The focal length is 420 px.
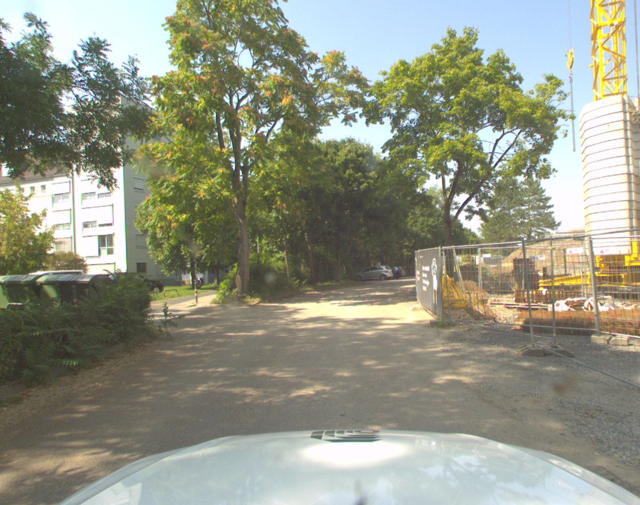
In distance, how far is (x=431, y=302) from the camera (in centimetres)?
1189

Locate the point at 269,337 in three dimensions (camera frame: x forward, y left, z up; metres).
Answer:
(9.27, 1.08, -1.86)

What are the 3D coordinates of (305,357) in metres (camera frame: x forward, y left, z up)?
(7.13, 0.23, -1.79)

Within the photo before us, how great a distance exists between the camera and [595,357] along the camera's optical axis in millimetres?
6566

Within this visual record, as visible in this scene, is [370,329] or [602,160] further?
[602,160]

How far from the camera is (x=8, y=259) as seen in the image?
3267 centimetres

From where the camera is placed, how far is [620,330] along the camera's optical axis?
27.0ft

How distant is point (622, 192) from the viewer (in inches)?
509

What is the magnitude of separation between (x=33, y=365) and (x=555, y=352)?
778 cm

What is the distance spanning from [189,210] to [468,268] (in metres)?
15.0

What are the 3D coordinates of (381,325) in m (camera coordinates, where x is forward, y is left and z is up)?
(10.71, -1.62, -1.87)

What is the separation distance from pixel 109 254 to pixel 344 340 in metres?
45.9

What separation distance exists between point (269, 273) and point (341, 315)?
9.52m

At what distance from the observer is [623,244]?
1284 cm

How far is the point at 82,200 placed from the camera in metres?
47.8

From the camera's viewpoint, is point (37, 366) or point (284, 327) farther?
point (284, 327)

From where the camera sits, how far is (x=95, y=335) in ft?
22.4

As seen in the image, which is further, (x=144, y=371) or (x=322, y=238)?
(x=322, y=238)

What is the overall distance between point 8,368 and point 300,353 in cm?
412

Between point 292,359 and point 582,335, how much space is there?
618cm

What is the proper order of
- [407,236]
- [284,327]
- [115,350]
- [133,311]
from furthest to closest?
[407,236] > [284,327] > [133,311] > [115,350]

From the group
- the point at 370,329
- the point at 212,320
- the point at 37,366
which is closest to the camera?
the point at 37,366

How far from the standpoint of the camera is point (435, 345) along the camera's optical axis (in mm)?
7853
